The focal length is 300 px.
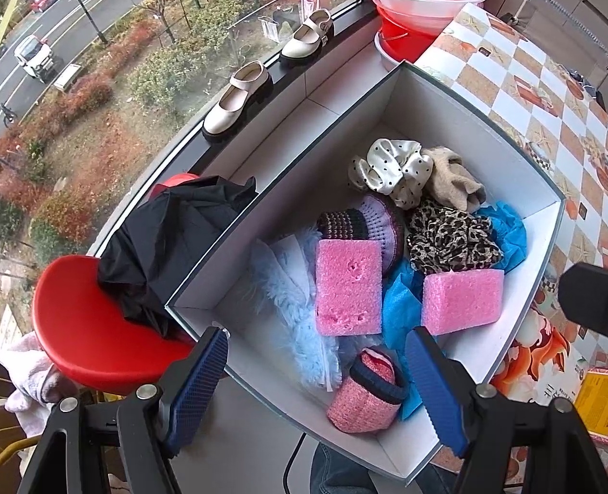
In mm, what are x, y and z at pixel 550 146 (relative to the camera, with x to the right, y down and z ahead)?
(379, -160, 317)

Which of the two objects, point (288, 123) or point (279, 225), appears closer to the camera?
point (279, 225)

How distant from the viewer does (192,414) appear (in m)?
0.08

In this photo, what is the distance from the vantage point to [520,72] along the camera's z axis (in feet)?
1.14

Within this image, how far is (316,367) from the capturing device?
213mm

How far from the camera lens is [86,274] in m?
0.42

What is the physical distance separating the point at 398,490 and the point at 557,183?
3.038 feet

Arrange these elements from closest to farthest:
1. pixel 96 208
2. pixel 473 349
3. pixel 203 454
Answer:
pixel 473 349 < pixel 203 454 < pixel 96 208

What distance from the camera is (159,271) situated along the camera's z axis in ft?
1.44

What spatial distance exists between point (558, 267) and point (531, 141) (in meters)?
0.19

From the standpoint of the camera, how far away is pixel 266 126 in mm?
872

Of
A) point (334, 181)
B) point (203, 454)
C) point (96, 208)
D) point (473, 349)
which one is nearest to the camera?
point (473, 349)

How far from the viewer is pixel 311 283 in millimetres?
224

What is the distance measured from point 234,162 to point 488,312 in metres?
0.80

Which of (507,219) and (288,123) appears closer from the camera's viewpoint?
(507,219)

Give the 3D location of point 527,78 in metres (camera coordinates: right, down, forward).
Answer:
(0.390, -0.304, 0.345)

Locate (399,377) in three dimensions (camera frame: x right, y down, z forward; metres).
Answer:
(0.078, 0.107, 0.217)

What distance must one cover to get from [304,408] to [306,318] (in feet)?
0.23

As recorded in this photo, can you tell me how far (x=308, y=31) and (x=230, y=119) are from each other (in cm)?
39.6

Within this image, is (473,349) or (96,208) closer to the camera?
(473,349)

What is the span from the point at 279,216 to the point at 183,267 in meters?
0.27

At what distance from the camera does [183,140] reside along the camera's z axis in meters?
0.73

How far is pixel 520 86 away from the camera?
1.119ft
